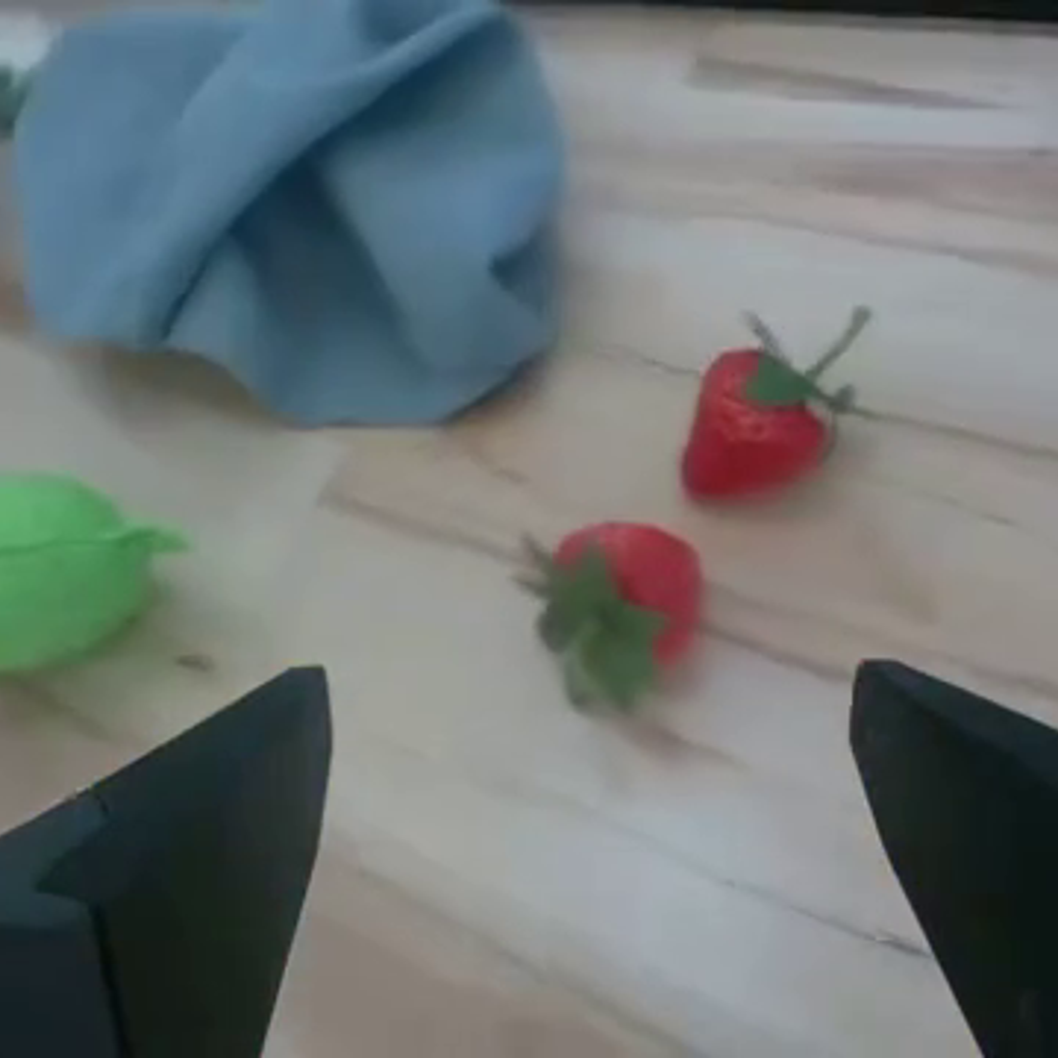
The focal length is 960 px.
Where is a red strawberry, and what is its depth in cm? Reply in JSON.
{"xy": [765, 427], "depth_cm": 20.8}
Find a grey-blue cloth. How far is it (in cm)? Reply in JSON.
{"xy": [295, 151], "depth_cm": 26.3}
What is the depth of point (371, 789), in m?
0.208
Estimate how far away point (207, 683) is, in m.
0.234
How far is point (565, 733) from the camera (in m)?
0.205
